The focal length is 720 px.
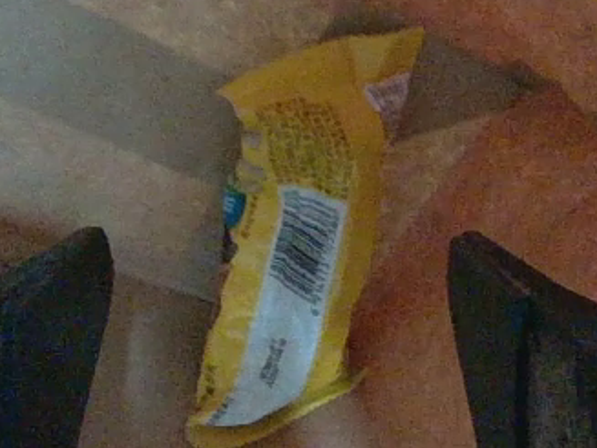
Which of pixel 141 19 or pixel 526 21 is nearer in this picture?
pixel 526 21

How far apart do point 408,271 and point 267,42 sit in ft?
0.27

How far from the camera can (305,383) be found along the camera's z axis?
0.694 feet

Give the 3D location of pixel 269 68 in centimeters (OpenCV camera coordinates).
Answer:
(-0.7, -3.9, 17.7)

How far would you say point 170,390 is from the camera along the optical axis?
0.707 ft

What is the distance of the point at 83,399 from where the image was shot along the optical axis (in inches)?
5.38

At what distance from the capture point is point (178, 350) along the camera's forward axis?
222 mm

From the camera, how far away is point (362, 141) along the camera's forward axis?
182 millimetres

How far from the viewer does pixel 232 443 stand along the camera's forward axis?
0.21 m

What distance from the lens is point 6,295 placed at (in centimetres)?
10.6

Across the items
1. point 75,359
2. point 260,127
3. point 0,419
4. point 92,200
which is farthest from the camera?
point 92,200

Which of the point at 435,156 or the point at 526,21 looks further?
the point at 435,156

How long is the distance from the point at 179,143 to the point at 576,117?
0.11 metres

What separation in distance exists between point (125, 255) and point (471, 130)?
0.370ft

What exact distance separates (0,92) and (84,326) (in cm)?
8.8

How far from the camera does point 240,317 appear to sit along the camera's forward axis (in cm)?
20.9

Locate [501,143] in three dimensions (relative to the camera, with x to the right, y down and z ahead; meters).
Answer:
(0.059, -0.024, 0.209)

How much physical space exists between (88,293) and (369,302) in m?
0.12

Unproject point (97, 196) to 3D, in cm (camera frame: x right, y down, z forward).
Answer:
(-5.9, -0.8, 21.3)

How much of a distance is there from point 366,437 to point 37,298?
139mm

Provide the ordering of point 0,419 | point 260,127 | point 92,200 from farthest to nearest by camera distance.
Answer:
point 92,200
point 260,127
point 0,419

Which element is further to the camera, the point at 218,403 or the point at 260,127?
the point at 218,403

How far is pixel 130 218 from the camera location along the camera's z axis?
21.8 centimetres
